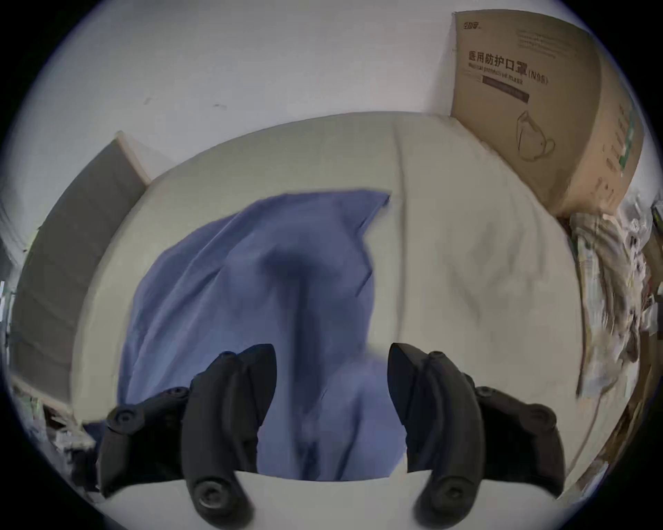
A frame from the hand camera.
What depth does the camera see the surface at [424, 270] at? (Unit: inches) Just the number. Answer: 8.7
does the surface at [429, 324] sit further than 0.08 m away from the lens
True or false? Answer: True
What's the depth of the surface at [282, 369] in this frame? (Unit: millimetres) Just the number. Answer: 181
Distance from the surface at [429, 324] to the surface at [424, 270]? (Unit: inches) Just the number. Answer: 2.6
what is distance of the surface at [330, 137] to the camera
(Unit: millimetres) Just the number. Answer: 456
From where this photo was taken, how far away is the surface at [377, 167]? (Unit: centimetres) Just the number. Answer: 34.7
